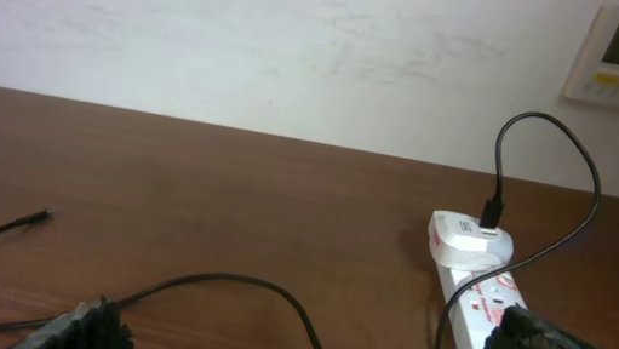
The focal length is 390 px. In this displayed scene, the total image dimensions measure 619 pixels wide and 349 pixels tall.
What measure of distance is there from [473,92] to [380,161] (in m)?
0.169

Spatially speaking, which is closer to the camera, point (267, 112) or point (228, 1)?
point (228, 1)

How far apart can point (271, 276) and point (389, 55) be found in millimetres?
374

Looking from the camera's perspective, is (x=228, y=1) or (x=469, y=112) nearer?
(x=228, y=1)

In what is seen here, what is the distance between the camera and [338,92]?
0.600m

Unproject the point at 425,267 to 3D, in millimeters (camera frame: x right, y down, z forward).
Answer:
(118, 94, 395)

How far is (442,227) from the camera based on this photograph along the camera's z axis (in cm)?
37.0

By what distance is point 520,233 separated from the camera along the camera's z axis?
48.4cm

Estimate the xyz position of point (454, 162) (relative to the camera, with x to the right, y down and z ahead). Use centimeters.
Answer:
(23.5, -1.8, 63.2)

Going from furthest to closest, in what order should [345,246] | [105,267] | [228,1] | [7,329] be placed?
1. [228,1]
2. [345,246]
3. [105,267]
4. [7,329]

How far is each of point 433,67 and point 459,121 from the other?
3.77 inches

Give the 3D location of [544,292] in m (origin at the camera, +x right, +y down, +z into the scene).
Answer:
(0.235, 0.118, 0.387)

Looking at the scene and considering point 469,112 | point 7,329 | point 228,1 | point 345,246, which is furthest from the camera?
point 469,112

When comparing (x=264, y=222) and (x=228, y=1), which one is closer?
(x=264, y=222)

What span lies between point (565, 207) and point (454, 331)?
0.368 metres

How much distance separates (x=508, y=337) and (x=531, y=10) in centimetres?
56.8

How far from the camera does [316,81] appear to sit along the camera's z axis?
1.952 feet

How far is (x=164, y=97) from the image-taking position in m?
0.627

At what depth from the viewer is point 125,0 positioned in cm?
56.8

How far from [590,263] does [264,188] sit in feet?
1.282

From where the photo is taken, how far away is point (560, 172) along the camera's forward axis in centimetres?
62.4

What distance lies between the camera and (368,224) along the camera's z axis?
44.7 centimetres

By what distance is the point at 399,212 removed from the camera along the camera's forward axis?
48.2cm
